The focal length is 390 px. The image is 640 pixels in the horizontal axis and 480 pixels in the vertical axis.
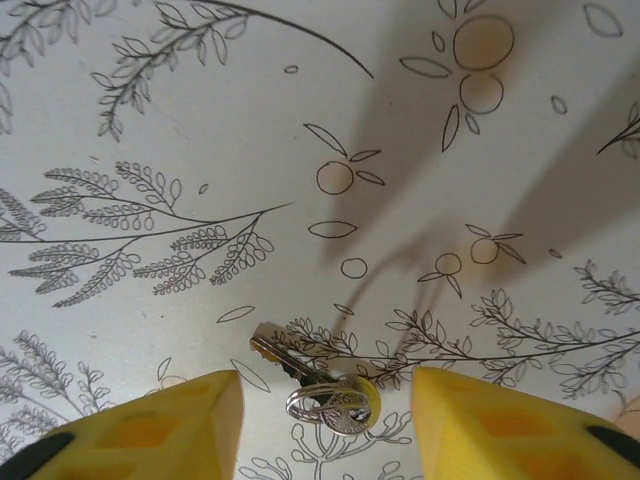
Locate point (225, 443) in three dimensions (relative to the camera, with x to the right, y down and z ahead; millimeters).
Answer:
(-20, 41, 78)

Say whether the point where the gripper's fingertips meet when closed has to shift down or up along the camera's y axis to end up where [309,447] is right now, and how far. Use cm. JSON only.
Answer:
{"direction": "down", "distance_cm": 2.4}

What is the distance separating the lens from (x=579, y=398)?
10.2cm

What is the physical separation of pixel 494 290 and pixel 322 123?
58 mm

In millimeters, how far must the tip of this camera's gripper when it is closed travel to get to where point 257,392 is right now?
25

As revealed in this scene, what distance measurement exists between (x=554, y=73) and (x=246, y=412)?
0.113m

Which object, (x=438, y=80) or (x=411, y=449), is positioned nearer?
(x=438, y=80)

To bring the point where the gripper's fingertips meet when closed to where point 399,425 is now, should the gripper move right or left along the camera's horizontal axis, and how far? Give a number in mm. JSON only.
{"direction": "right", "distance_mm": 20}

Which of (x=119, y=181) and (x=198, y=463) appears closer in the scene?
(x=198, y=463)

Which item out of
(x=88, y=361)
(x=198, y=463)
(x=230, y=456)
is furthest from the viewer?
(x=88, y=361)

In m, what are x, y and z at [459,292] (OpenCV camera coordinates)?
(0.034, 0.013, 0.097)

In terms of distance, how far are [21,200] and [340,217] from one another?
80mm

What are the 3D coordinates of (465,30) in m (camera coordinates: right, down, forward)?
(0.030, -0.044, 0.082)

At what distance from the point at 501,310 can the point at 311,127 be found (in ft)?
0.212

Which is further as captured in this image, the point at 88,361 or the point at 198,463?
the point at 88,361

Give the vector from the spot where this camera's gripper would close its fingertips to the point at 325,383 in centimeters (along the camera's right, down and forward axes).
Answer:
(-0.1, 0.2, 0.9)

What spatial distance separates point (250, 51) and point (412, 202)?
50mm

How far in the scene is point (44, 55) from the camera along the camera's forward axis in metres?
0.087

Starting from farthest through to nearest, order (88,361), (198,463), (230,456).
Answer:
1. (88,361)
2. (230,456)
3. (198,463)

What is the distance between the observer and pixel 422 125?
87mm

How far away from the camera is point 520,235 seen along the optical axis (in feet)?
0.303

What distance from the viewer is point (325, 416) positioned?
10.7 centimetres

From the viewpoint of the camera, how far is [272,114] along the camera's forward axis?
8.8 cm

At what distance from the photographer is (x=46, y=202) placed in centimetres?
9.6

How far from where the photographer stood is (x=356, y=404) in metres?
0.103

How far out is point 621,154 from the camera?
3.40 inches
